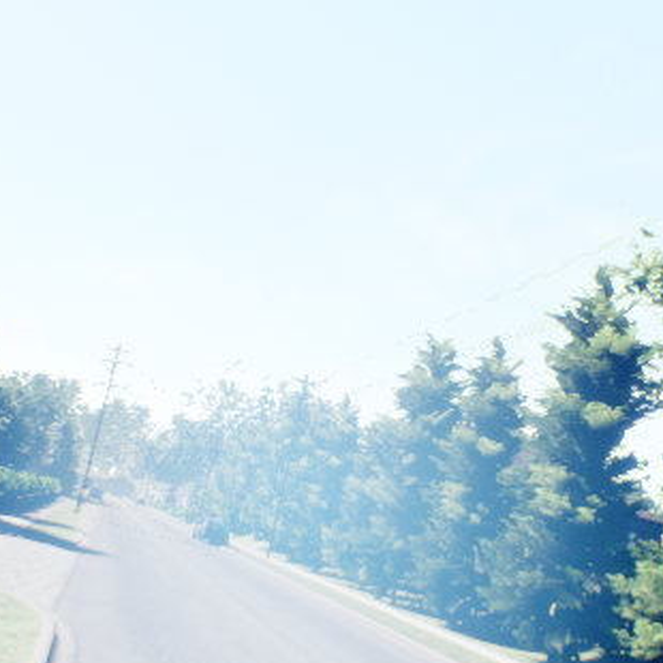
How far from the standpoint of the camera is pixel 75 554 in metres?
19.4

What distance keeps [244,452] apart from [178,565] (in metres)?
38.5

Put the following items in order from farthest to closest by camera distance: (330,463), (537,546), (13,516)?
(330,463), (13,516), (537,546)

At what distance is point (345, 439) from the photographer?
41.8m

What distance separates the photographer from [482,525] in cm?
2422

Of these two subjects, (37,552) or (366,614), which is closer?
(37,552)

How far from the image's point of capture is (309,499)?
4034cm

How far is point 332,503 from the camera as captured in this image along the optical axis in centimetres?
3991

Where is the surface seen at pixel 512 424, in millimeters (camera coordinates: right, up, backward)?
(6712, -3677, -26602)

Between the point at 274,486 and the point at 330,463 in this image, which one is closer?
the point at 330,463

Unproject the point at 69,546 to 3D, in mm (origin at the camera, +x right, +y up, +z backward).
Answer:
(-8857, -7286, -21613)

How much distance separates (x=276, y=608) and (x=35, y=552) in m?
6.85

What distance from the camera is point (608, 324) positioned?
72.0 ft

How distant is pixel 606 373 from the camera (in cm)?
2108

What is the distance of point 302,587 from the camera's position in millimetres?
26255

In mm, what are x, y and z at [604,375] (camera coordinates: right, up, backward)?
(7895, -1435, -21132)

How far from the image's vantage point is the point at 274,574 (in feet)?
99.2

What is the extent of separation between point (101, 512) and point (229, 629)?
48.1m

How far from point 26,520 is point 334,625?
16376 millimetres

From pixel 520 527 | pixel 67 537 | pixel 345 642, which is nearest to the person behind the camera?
pixel 345 642

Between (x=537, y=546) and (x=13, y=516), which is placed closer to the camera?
(x=537, y=546)

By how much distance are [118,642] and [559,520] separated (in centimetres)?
1397

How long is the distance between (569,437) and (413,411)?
11.1 metres
